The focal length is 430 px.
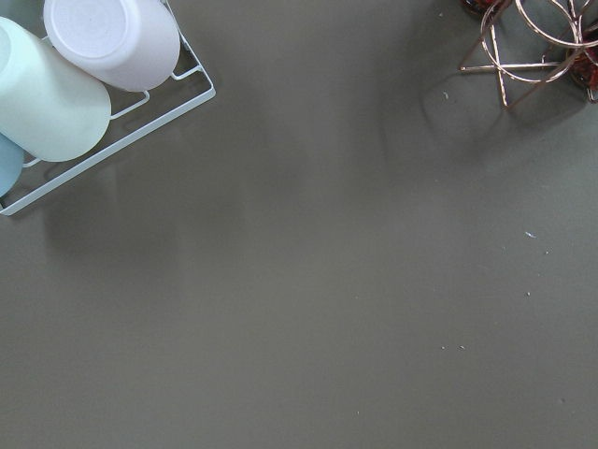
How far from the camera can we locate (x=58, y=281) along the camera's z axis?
0.396 meters

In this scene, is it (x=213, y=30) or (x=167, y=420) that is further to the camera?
(x=213, y=30)

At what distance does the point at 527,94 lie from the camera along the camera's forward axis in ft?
1.306

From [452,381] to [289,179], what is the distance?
0.238 m

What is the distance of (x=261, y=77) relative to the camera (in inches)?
16.80

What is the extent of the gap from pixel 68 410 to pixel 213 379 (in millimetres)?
129

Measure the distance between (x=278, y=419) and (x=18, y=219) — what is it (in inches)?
11.85

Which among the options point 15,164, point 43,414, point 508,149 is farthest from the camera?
point 508,149

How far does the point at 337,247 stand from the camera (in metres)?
0.407

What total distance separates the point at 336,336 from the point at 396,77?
0.258 m

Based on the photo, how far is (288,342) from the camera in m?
0.394

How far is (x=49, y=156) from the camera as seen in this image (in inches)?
12.62

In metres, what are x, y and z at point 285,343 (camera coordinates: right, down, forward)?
(-0.013, 0.106, 0.394)

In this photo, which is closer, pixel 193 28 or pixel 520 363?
pixel 520 363

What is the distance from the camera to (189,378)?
0.387 metres

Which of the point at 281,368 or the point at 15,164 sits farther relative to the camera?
the point at 281,368

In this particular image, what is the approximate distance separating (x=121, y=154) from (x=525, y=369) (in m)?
0.425

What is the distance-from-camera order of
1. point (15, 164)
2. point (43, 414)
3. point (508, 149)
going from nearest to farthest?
point (15, 164)
point (43, 414)
point (508, 149)

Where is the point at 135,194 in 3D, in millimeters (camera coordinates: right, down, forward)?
(-154, -31, 408)

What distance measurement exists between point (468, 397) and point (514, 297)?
0.329 feet

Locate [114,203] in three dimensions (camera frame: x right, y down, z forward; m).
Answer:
(-0.173, -0.022, 0.407)

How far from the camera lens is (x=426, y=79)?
1.414 ft

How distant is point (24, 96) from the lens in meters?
0.265
